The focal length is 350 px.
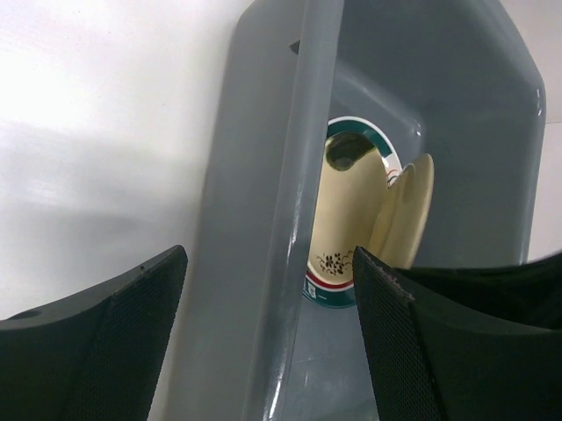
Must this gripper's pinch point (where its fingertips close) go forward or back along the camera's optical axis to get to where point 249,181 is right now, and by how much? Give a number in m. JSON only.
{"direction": "forward", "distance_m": 0.058}

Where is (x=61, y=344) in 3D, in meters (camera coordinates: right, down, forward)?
(-0.042, 0.025, 0.066)

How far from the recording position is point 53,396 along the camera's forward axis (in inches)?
2.63

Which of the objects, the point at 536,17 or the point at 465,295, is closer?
the point at 465,295

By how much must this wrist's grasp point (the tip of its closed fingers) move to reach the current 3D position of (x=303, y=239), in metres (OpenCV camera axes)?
(0.017, -0.005, 0.013)

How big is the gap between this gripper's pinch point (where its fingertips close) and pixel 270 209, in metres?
0.036

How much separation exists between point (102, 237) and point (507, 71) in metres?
0.404

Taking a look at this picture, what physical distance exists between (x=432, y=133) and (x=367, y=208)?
0.187 metres

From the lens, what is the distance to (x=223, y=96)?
0.281 meters

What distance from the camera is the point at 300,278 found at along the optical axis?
163 mm

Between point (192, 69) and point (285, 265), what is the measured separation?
0.192 m

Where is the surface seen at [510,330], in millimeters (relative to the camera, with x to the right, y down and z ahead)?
(42, 22, 63)

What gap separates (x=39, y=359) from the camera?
0.060 m

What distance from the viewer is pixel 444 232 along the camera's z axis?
1.463 ft

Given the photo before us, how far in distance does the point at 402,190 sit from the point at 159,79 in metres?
0.204

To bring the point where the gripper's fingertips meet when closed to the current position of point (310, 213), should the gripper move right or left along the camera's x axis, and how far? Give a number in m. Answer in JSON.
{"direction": "right", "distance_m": 0.020}

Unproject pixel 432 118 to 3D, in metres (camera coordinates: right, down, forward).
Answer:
(0.203, -0.127, 0.459)

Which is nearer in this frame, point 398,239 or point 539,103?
point 398,239

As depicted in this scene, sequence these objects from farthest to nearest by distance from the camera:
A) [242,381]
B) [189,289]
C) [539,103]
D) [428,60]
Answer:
[539,103] → [428,60] → [189,289] → [242,381]

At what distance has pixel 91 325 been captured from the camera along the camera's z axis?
7.6cm

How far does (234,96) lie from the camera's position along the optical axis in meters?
0.259

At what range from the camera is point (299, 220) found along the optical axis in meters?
0.160

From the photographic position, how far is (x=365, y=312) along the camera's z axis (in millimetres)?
125

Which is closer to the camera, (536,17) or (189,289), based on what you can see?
(189,289)

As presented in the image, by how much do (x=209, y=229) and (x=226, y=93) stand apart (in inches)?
4.32

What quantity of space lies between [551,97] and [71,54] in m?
0.738

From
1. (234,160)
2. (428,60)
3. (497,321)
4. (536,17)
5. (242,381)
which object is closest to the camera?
(497,321)
